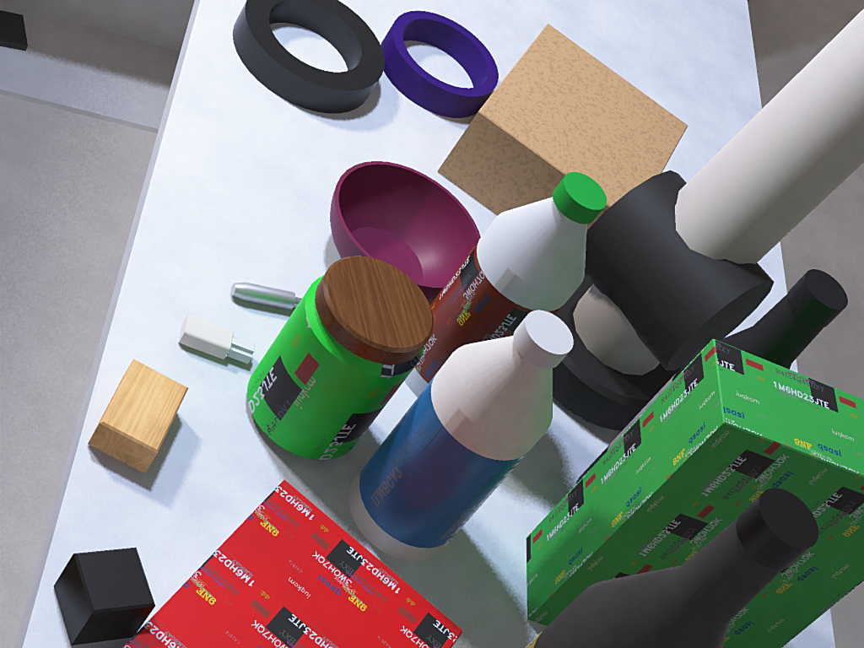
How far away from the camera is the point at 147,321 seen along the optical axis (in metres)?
1.01

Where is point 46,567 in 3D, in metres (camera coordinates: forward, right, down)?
(0.873, -0.202, 0.128)

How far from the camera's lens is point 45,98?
2.20 metres

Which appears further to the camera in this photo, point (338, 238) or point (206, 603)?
point (338, 238)

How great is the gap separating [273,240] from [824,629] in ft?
1.50

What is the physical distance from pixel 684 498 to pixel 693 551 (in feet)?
0.16

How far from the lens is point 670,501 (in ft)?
3.02

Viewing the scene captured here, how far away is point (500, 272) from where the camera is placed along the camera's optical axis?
1.01 metres

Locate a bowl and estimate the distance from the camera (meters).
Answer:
[402, 223], 1.171 meters

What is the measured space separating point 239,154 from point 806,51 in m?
2.41

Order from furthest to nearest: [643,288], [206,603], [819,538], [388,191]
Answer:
1. [388,191]
2. [643,288]
3. [819,538]
4. [206,603]

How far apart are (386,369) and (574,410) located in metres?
0.23

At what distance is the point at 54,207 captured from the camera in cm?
209.2

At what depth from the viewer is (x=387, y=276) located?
3.188 ft

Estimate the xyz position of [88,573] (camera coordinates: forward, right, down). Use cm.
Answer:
(83.9, -17.3, 12.6)

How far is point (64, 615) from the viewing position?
0.85m

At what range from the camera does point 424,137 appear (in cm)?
126.8

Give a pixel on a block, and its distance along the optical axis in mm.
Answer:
[138, 416], 935 mm

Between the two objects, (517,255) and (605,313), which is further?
(605,313)
